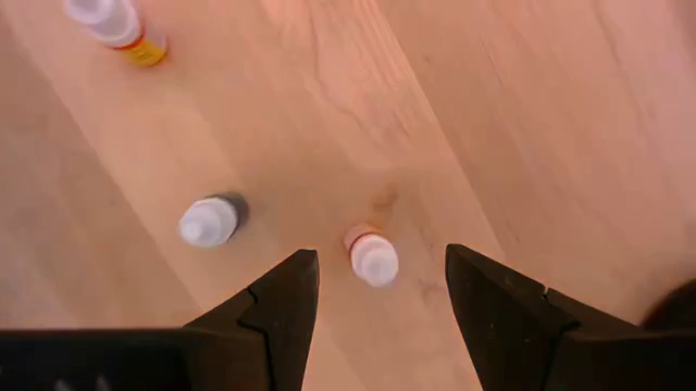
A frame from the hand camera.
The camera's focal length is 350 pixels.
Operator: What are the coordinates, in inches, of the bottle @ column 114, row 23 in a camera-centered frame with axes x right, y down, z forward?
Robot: (-3.0, -2.2, 4.4)
